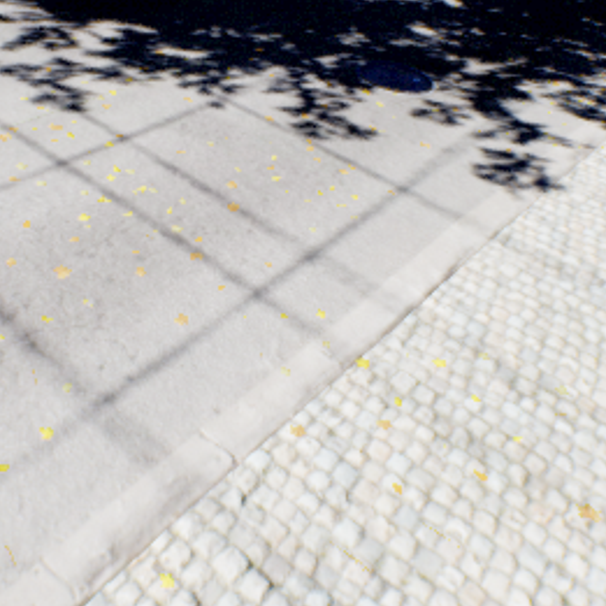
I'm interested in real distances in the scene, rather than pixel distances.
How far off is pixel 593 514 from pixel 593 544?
0.21 metres

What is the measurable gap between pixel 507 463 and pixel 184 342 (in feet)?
8.13

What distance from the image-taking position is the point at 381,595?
4748 mm

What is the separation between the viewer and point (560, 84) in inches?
470

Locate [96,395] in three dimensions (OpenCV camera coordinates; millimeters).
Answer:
(-1494, 643, 5334)

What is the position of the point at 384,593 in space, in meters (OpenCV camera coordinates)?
(0.43, 1.64, 4.76)

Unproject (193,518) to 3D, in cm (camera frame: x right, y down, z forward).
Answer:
(-70, 130, 480)

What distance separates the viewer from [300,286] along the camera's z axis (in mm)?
6765

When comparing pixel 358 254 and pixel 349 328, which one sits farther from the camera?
pixel 358 254

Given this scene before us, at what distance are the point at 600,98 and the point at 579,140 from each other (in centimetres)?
188

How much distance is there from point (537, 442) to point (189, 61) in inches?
272

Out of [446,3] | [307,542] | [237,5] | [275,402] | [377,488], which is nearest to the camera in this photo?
[307,542]

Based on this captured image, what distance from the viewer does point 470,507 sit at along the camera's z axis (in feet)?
17.6

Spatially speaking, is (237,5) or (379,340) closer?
(379,340)

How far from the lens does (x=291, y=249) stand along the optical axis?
282 inches

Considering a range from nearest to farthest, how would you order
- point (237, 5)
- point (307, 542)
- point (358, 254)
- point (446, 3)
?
point (307, 542), point (358, 254), point (237, 5), point (446, 3)

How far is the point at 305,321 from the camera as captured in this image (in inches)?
253

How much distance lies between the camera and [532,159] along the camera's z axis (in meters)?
9.68

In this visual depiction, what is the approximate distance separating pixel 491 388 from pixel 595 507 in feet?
3.50

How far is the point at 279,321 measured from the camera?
6.35m

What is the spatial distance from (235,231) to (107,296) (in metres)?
1.60

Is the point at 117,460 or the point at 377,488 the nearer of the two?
the point at 117,460

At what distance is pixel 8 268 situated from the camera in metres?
6.11
